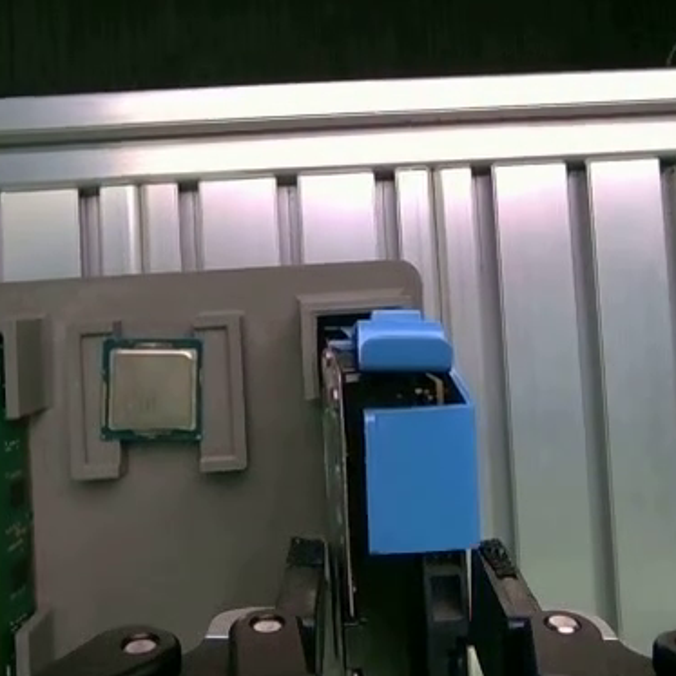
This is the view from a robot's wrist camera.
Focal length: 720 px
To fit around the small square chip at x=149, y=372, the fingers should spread 3.5 cm.
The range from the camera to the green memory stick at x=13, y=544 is 25.6 cm.
